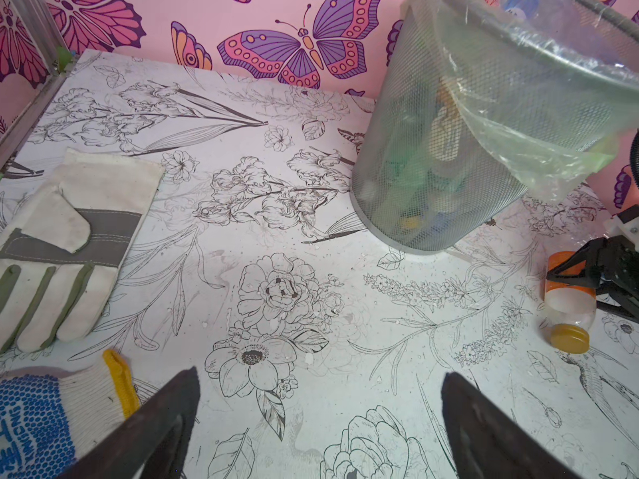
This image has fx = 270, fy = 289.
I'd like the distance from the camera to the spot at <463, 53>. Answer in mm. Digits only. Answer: 209
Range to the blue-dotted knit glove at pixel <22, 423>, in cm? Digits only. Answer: 23.5
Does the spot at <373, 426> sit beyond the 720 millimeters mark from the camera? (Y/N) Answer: N
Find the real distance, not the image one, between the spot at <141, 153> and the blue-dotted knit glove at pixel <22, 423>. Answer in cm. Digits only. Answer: 32.6
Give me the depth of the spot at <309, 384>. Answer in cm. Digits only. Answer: 30.8
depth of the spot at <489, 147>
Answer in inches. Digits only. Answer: 9.5
